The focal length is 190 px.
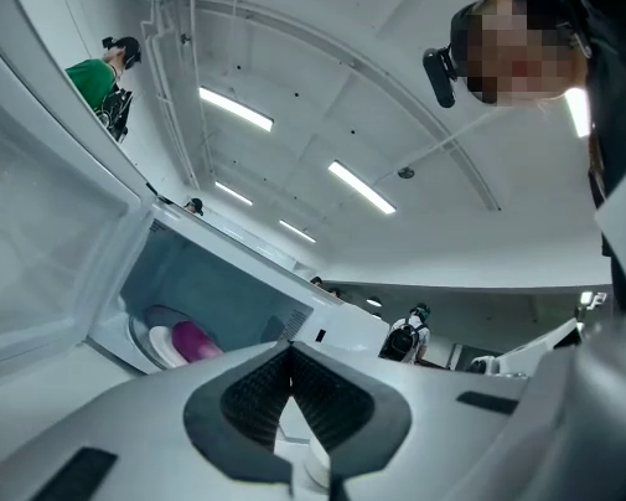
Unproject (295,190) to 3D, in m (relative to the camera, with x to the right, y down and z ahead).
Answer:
(-0.428, -1.543, 4.626)

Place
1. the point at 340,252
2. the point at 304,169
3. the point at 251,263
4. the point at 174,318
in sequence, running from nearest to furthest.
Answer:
the point at 251,263, the point at 174,318, the point at 304,169, the point at 340,252

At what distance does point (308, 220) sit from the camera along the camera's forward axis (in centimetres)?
539.5

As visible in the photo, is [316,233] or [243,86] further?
[316,233]

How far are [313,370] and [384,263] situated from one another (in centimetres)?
406.4

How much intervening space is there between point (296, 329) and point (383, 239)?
415.5 centimetres

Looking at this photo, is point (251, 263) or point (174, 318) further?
point (174, 318)

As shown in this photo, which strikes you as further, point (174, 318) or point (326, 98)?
point (326, 98)

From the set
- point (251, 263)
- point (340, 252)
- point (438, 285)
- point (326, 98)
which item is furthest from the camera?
point (340, 252)

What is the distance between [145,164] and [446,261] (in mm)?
5918

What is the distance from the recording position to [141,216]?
18.0 centimetres

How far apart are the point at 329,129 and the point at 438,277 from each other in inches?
115.71

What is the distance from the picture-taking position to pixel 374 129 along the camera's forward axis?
94.17 inches

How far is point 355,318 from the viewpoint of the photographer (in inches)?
11.38

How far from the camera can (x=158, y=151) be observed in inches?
115.44

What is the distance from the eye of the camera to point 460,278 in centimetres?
244.4

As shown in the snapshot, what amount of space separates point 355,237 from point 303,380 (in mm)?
5054

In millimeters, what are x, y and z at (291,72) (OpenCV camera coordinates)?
(-221, -2457, 1970)

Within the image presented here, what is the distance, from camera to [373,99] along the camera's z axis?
78.51 inches

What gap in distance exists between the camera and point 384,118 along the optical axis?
7.100ft

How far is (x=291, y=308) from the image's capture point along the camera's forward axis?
1.198 feet

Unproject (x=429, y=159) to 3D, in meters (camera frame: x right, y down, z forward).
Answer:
(1.672, -1.265, 2.307)

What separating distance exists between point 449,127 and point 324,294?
261.0 cm
